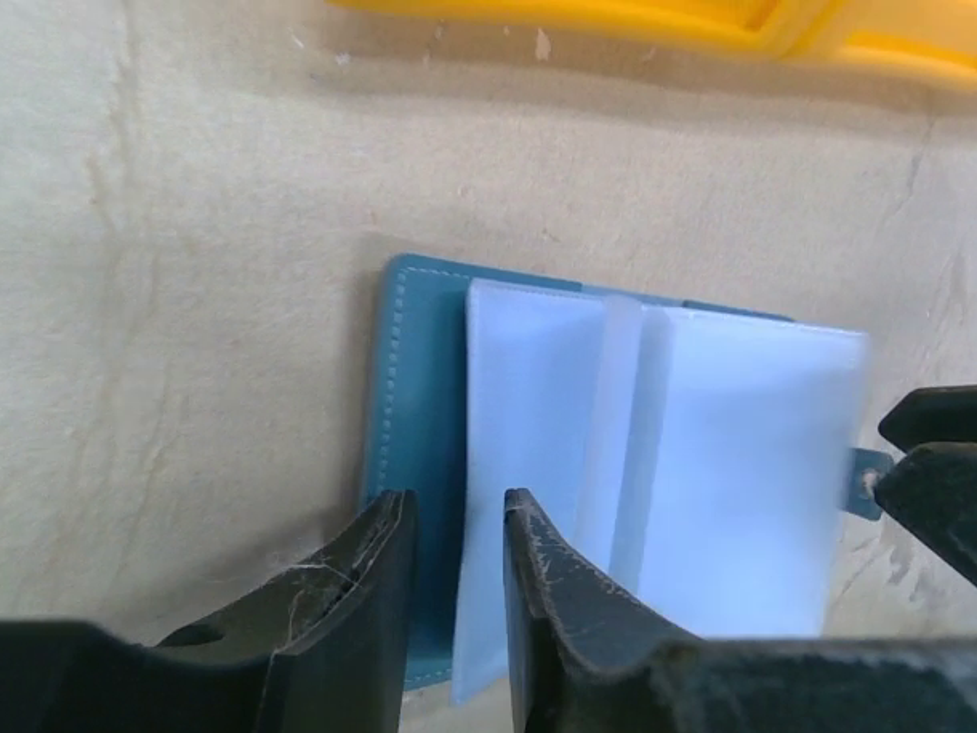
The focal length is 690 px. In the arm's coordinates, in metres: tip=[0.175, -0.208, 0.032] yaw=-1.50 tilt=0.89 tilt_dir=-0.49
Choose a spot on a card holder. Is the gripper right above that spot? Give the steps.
Card holder: at (665, 415)
Spot straight below the gripper: (408, 484)
Offset right in the image ≈ 0.071 m
Offset up in the image ≈ 0.013 m
Image right, in the arm's axes = (cos(yaw), sin(yaw)) = (cos(-1.50), sin(-1.50)) = (0.071, -0.997)
Image up, in the arm's axes = (-sin(yaw), cos(yaw)) = (0.997, 0.071)
Move = offset right × image right + offset up × image up = 0.071 × (0.071, -0.997) + 0.013 × (0.997, 0.071) = (0.018, -0.070) m
Target = tip + move = (0.175, -0.208) + (0.018, -0.070) = (0.193, -0.278) m
Distance to move = √(0.018² + (-0.070)²) = 0.072 m
Lined up (within 0.02 m)? 0.072 ≥ 0.02, so no
